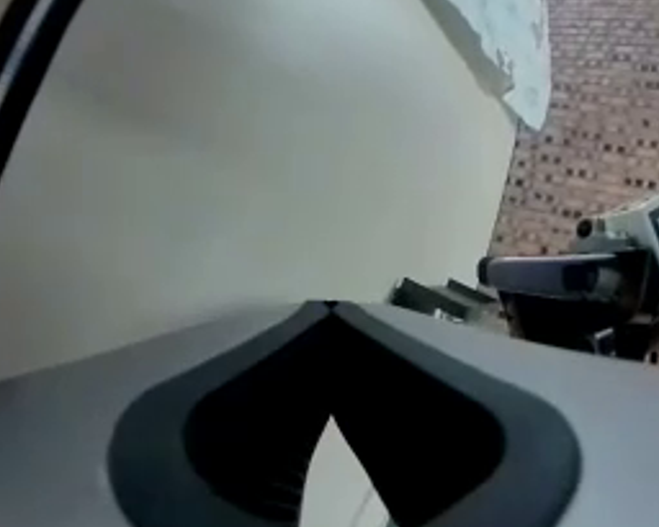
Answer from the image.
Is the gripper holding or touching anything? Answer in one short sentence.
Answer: The gripper doesn't appear to be holding or touching anything.
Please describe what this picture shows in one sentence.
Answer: A dark gripper points toward a plain pale surface, with a patterned brick surface and some dark equipment off to the right.
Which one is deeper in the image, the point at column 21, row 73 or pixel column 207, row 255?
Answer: Pixel column 207, row 255
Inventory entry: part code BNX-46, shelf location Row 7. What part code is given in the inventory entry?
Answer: BNX-46
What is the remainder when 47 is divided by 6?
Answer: The remainder is 5
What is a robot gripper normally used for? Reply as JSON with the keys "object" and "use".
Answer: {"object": "robot gripper", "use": "grasping and moving things"}
